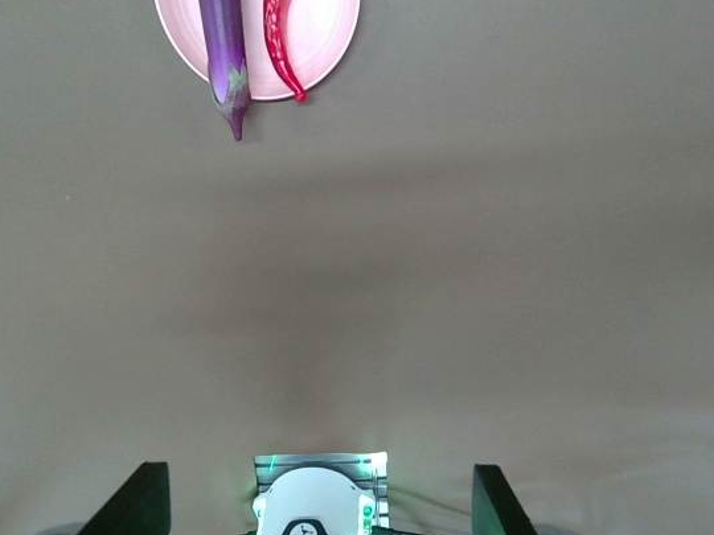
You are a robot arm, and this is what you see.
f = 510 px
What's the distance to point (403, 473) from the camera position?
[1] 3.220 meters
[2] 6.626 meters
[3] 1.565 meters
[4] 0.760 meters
[4] 0.760 meters
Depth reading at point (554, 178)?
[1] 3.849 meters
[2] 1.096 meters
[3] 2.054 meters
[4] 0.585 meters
[4] 0.585 meters
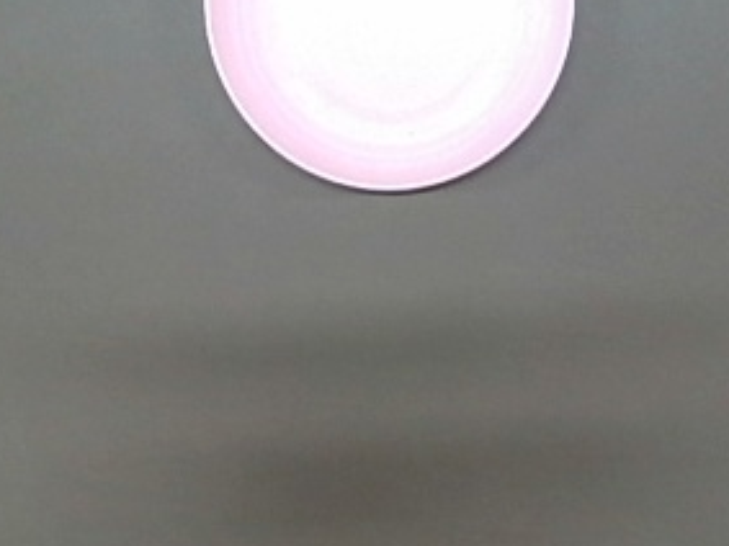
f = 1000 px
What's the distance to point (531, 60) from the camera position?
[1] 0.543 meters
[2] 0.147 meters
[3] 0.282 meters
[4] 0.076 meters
[1] 0.543 meters
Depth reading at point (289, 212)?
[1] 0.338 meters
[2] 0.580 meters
[2] 0.580 meters
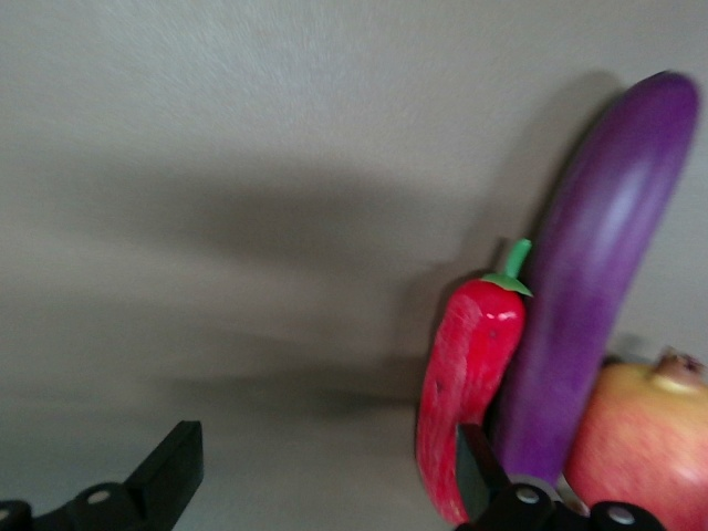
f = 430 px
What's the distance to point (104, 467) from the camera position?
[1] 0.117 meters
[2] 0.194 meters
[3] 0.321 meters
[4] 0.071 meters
[2] 0.194 meters
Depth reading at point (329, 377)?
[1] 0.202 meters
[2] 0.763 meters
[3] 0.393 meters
[1] 0.202 meters
